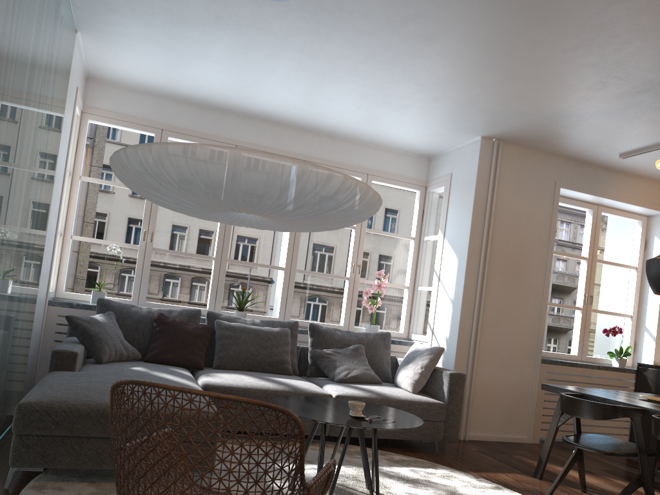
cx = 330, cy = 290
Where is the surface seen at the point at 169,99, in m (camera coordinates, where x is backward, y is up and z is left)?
(-5.26, 1.76, 1.49)

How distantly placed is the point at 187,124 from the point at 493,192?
2.93 metres

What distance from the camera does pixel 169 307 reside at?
5.27 meters

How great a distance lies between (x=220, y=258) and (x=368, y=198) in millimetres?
2856

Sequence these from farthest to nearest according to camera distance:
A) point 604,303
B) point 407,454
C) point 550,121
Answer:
point 604,303 > point 550,121 > point 407,454

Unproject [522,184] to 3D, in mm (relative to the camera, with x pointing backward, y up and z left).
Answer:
(-5423, 1012, -1830)

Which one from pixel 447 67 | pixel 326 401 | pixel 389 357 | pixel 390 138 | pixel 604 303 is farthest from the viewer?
pixel 604 303

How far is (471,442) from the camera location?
16.8 feet

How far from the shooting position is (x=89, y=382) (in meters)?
3.18

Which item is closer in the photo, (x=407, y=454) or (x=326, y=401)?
(x=326, y=401)

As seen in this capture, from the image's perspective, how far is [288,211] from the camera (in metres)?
2.80

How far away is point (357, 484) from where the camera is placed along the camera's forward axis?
3366 millimetres

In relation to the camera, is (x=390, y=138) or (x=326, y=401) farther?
(x=390, y=138)

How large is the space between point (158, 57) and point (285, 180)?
8.38ft

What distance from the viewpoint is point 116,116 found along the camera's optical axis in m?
5.10

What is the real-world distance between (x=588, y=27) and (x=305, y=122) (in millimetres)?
2848

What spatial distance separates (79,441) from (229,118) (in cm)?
361

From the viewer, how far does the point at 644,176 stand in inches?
230

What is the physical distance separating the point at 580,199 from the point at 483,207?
1.35 m

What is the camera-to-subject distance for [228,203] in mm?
2757

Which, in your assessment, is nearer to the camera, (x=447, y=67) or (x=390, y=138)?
(x=447, y=67)

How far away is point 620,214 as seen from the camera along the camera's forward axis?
6.12m

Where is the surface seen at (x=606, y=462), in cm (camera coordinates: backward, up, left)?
(-500, -151, -242)
